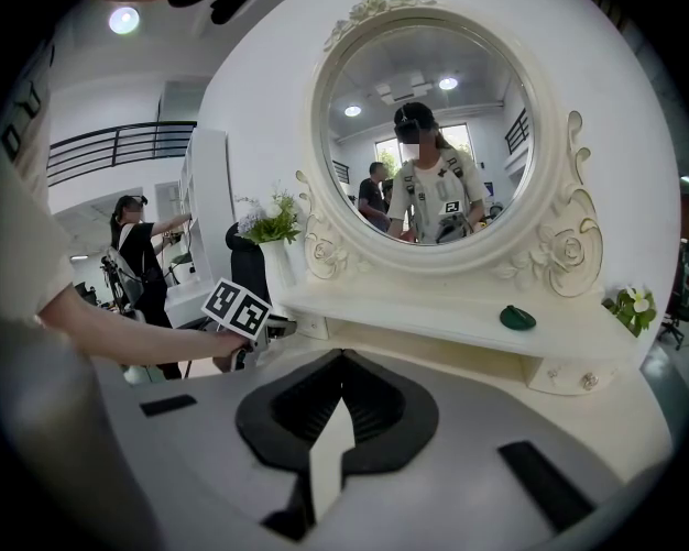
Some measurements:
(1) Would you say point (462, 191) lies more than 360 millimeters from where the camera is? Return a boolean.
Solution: false
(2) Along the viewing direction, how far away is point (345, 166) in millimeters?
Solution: 346 millimeters
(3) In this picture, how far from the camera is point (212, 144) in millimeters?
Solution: 797 millimeters
